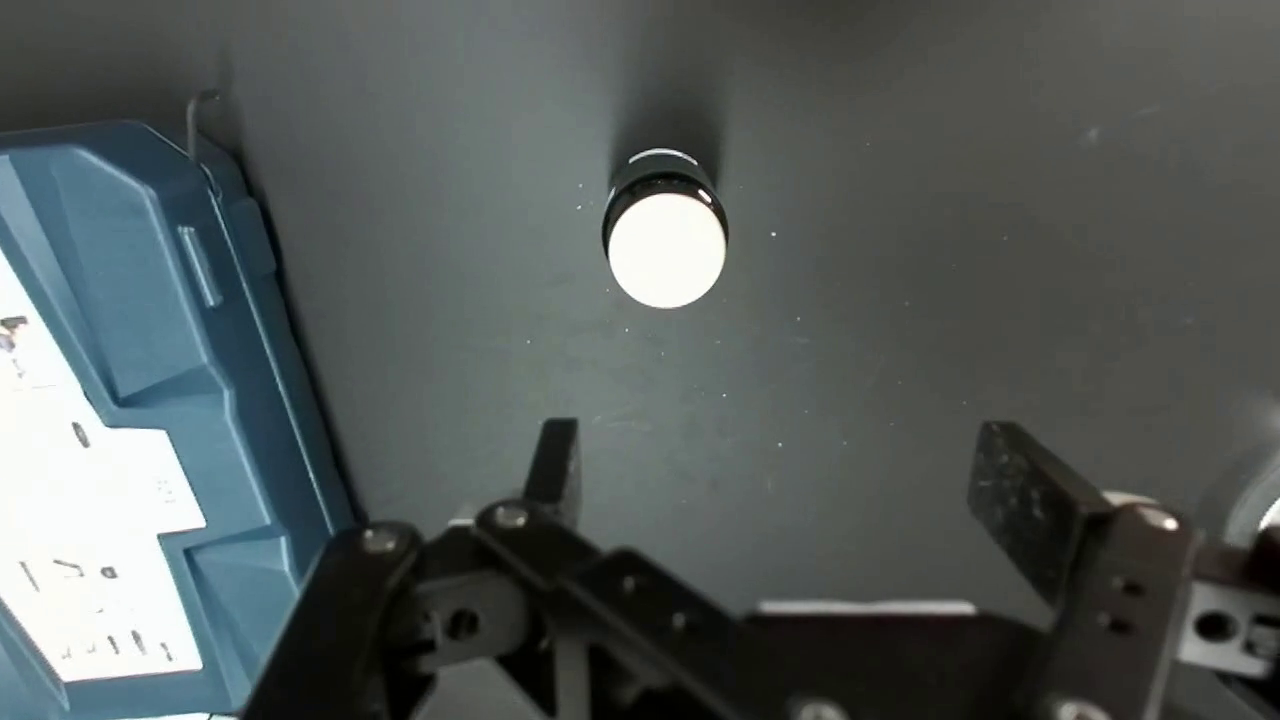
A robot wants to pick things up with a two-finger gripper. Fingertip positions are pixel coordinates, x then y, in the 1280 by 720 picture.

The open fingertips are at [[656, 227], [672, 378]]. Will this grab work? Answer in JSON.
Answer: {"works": false, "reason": "finger_hits_object"}

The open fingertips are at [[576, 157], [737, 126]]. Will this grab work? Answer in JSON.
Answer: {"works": false, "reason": "misses"}

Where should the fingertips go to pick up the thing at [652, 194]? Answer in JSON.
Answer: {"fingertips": [[590, 241], [744, 220]]}

